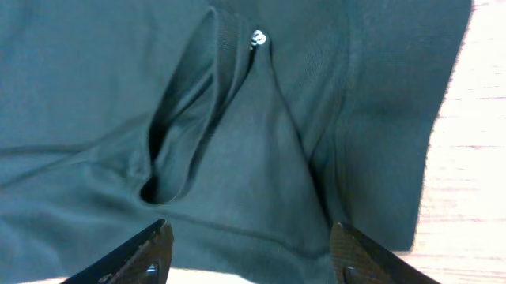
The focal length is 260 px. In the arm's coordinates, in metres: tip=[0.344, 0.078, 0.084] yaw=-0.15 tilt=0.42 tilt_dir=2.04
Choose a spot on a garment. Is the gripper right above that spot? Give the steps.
Garment: at (202, 130)
Going straight down, the gripper lands at: (280, 183)
Gap right in the image: about -0.055 m
Gap up in the image: about 0.033 m
Image right, in the arm's axes = (cos(yaw), sin(yaw)) = (cos(-0.15), sin(-0.15)) = (0.989, -0.149)
Image up, in the arm's axes = (-sin(yaw), cos(yaw)) = (0.149, 0.989)
Move = gap right * image right + gap up * image up = -0.055 * (0.989, -0.149) + 0.033 * (0.149, 0.989) = (-0.049, 0.041) m
Target = tip + move = (0.344, 0.078) + (-0.049, 0.041) = (0.295, 0.119) m
Length of the move = sqrt((-0.049)^2 + 0.041^2) = 0.064 m
Lined up (within 0.02 m)? 0.064 >= 0.02, so no
